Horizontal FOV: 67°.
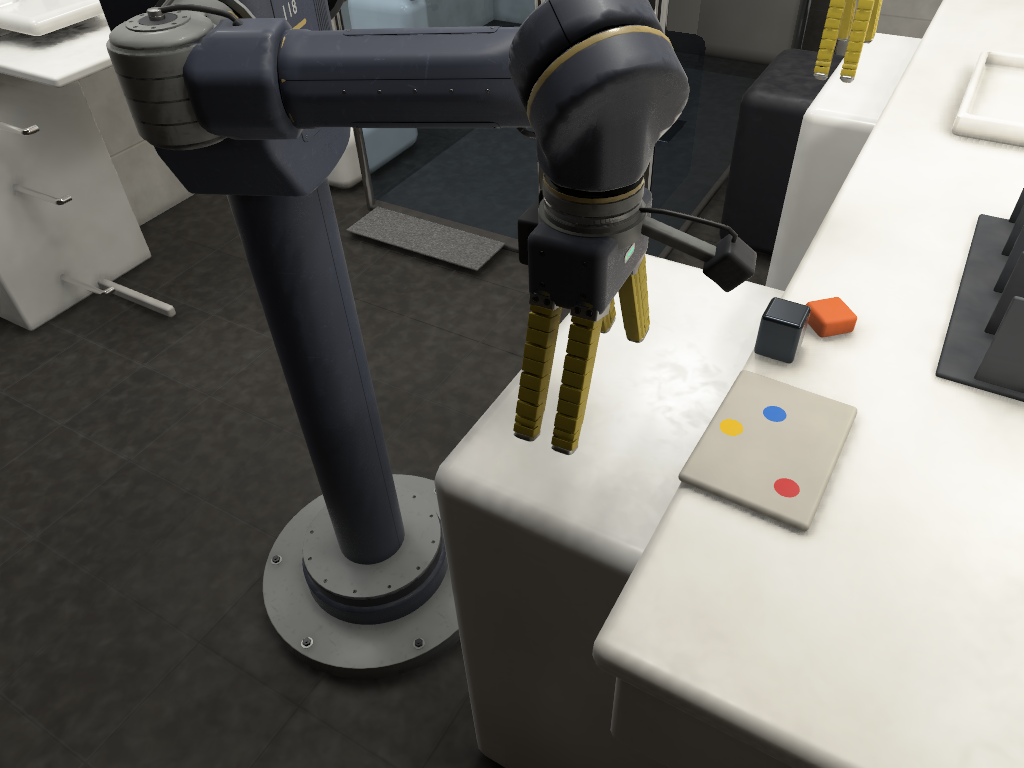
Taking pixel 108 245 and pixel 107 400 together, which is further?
pixel 108 245

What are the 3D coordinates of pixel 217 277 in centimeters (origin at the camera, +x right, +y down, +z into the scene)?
(-107.9, -39.0, 281.4)

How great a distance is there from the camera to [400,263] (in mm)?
2836

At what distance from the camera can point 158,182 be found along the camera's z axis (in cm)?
312.1

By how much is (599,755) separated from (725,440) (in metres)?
0.642

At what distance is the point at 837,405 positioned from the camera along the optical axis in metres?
0.887

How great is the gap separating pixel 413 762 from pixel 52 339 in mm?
1933

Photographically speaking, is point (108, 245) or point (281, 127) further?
point (108, 245)

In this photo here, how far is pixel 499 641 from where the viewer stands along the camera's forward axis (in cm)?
114.4

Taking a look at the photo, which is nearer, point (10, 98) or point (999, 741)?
point (999, 741)

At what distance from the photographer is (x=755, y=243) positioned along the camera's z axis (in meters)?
2.740

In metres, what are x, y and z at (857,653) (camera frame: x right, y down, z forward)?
(0.304, 0.237, 0.677)

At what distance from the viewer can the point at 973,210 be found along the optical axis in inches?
47.57

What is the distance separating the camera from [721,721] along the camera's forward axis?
2.136 ft

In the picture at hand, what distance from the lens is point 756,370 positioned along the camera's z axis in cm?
95.4

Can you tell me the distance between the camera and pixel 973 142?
1376 mm

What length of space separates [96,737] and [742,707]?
148.0 cm

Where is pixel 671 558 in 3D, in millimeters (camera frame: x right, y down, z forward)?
(157, 172, 757)

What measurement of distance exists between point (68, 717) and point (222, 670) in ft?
1.036

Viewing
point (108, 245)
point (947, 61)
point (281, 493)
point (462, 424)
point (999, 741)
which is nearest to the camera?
point (999, 741)

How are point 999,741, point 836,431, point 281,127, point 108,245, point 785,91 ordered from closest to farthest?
1. point 999,741
2. point 281,127
3. point 836,431
4. point 785,91
5. point 108,245

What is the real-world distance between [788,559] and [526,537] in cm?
30.6

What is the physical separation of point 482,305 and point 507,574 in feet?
5.593
